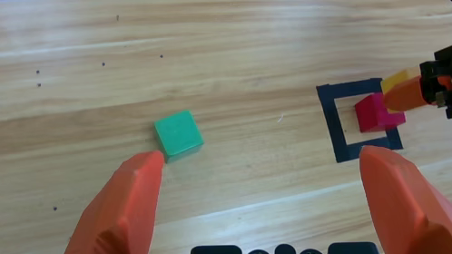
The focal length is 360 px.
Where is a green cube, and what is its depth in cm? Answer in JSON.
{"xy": [180, 139], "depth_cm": 36.9}
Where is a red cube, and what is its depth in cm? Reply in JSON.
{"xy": [373, 116], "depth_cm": 43.4}
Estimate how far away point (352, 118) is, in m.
0.467
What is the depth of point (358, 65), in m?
0.488
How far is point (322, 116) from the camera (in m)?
0.457
